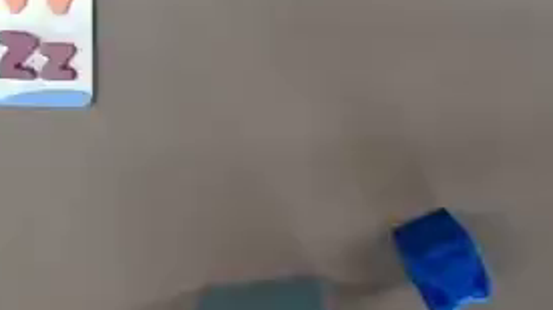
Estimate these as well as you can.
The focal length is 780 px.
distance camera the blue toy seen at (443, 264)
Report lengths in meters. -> It's roughly 0.519 m from the lens.
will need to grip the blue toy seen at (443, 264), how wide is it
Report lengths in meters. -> Just about 0.048 m.
